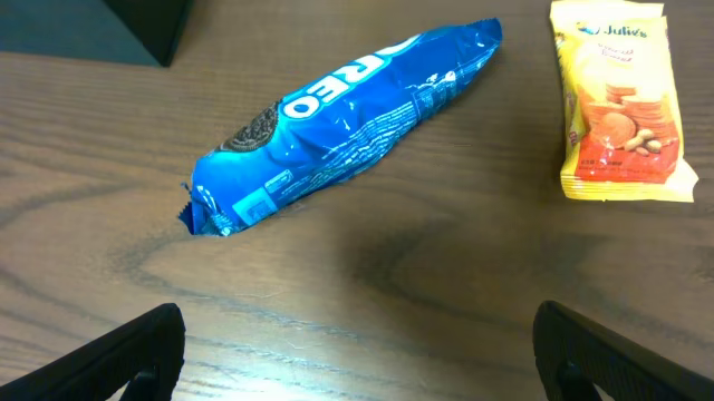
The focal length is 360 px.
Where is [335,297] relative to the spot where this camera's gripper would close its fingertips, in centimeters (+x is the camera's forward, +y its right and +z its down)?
(9.5, -0.9, 1.7)

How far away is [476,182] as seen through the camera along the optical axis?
0.202 metres

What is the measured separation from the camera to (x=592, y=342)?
0.071 metres

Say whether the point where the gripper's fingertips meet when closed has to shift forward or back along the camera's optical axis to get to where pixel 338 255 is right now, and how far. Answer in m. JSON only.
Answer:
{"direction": "forward", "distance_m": 0.101}

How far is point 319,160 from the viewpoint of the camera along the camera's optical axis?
0.590 ft

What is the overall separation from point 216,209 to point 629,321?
207 millimetres

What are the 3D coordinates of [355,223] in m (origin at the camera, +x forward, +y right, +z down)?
(0.200, 0.001, 0.013)

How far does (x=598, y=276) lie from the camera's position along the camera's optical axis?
184mm

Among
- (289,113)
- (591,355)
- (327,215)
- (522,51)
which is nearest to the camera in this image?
(591,355)

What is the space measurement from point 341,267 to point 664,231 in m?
0.170

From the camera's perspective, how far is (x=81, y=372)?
6.5 cm

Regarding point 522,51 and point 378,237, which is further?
point 522,51

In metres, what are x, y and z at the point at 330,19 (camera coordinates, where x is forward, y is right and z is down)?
(0.240, -0.015, -0.120)

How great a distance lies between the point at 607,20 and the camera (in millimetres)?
206

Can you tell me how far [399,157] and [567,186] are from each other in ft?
0.290

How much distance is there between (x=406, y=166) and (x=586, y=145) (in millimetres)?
91

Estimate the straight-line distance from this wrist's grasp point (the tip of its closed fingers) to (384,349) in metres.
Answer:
0.096

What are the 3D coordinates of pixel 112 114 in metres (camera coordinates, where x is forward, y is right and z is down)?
(0.231, -0.155, -0.055)

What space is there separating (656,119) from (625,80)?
2.7 cm

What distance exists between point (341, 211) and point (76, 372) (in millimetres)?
147

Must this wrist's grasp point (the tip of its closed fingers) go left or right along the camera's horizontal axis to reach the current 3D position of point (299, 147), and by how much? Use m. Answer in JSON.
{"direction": "left", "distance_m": 0.026}

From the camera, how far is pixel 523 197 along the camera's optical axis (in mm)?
198

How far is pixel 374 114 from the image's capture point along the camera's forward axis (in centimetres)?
18.1

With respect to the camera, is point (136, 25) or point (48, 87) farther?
point (48, 87)

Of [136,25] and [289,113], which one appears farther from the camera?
[136,25]

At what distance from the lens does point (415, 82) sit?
18.0 cm

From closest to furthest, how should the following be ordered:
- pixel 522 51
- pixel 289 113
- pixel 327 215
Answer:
pixel 289 113 < pixel 327 215 < pixel 522 51
